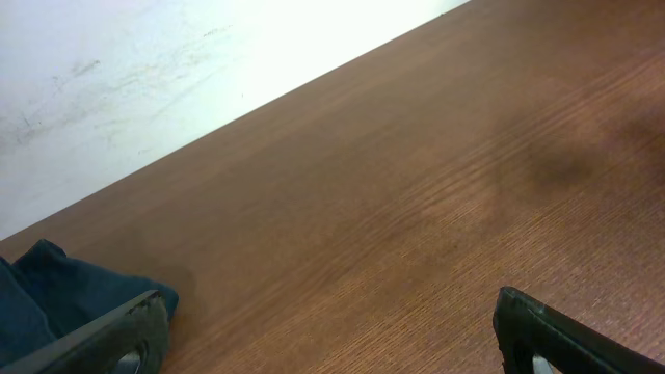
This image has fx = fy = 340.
Which way is the blue cloth at (60, 291), left or right of the gripper jaws?
=> left
If the hand keeps moving straight where it points, how far until the fingertips are level with the blue cloth at (60, 291)? Use inches. Leave out the unit.
=> 6.2
